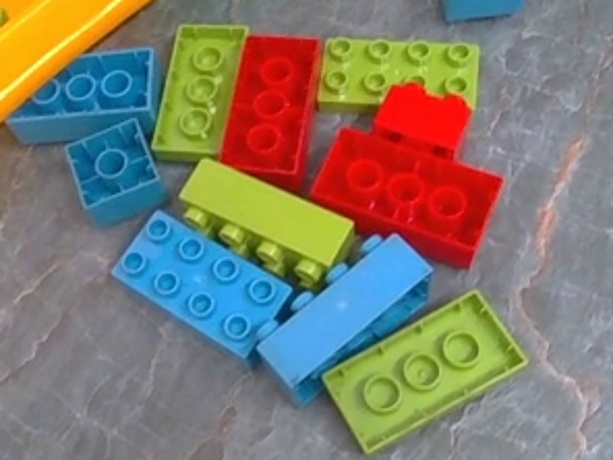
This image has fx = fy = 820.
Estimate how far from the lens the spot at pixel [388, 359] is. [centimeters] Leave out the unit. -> 29.3
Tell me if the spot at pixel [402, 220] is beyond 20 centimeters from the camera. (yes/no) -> Yes
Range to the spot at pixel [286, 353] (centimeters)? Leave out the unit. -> 27.5
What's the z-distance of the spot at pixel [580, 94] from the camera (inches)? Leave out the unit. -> 13.5
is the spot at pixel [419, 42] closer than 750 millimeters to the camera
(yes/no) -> Yes
